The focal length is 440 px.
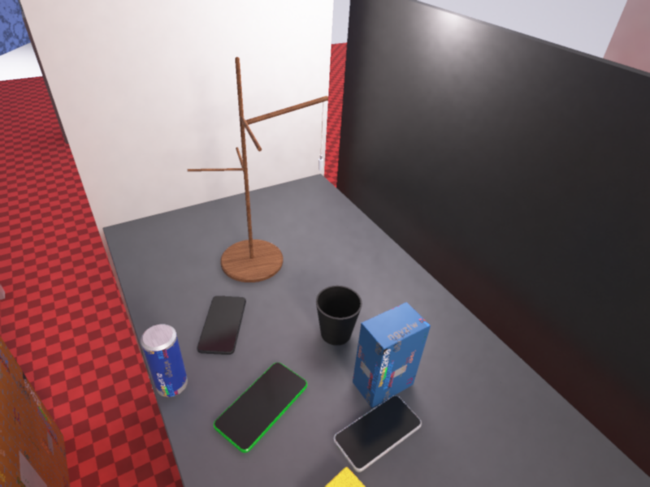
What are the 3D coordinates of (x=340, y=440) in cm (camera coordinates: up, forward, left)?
(-31.4, 70.8, -2.4)

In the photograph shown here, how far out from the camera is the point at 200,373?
801mm

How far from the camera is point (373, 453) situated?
27.34 inches

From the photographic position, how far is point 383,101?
3.706ft

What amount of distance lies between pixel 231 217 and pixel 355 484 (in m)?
0.74

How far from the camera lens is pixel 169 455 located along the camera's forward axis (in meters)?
1.46

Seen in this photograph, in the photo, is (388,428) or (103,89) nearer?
(388,428)

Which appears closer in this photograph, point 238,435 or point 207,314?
point 238,435

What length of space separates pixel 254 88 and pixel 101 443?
125.2 centimetres

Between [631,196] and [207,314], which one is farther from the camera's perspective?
[207,314]

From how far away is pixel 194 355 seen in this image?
32.76 inches

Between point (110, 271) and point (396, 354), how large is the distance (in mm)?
1821

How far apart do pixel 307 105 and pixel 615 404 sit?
0.78m

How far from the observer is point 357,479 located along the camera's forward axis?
0.64 metres

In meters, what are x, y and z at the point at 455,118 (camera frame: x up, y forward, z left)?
(0.264, 0.933, -0.274)

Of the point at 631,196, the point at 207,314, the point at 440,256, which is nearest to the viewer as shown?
the point at 631,196

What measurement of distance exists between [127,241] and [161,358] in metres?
0.49

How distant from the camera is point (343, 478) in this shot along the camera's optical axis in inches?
25.32

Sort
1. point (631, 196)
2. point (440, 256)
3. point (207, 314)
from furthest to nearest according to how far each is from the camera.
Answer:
point (440, 256) > point (207, 314) > point (631, 196)

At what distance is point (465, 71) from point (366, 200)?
0.53 metres

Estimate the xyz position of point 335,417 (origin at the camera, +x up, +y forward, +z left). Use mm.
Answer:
(-293, 747, -17)

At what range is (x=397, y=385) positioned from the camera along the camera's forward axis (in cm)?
76.9

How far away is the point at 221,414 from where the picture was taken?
0.73m
